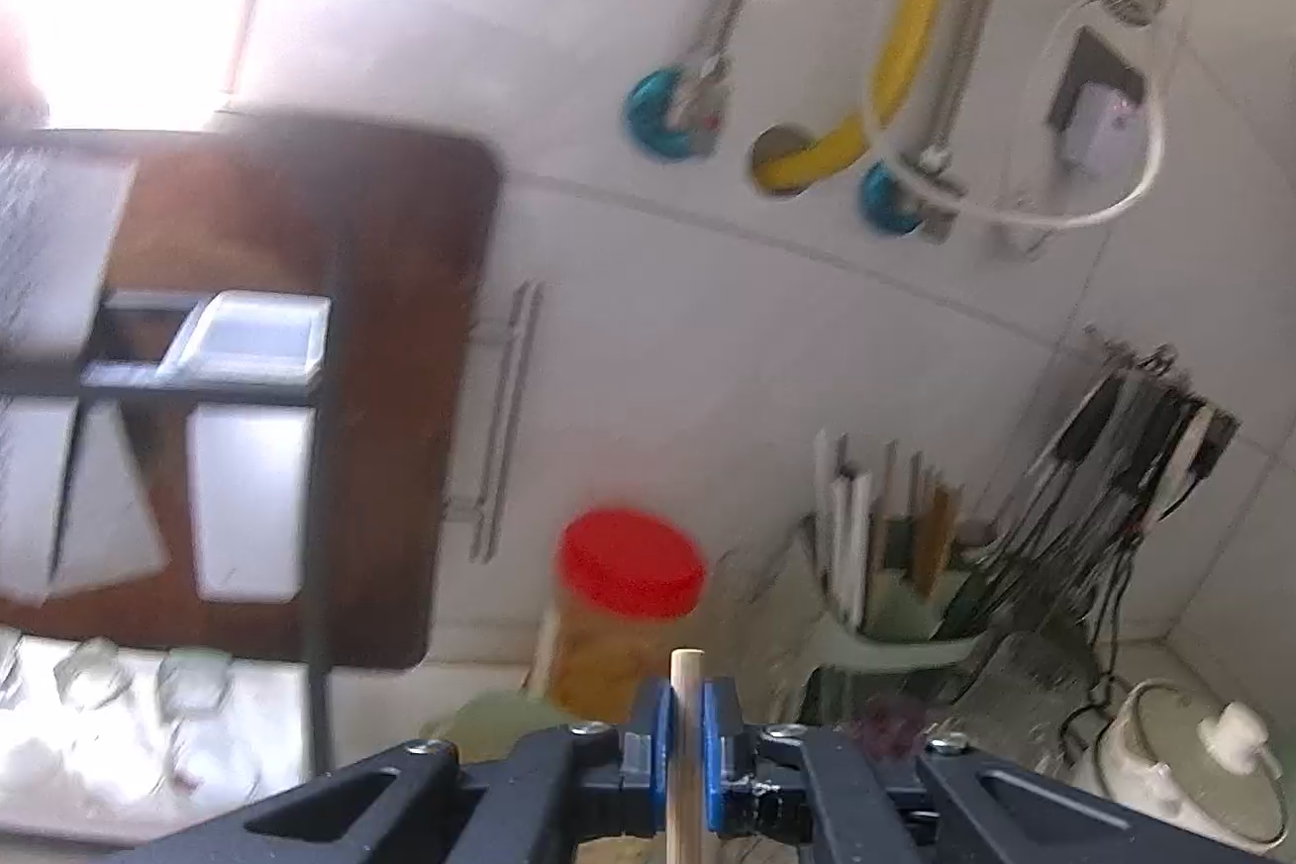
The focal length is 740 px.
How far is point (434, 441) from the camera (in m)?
0.370
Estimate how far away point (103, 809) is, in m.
0.299
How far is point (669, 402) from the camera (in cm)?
46.5
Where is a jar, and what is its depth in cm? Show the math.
Location: (631, 576)
Opposite edges: (554, 606), (683, 625)
Apparent size = √((683 - 554)² + (625 - 606)²) = 130 px
True size ≈ 7.8 cm
Distance from the camera = focal length · true size / apparent size = 740 · 7.8 / 130 = 44.4 cm
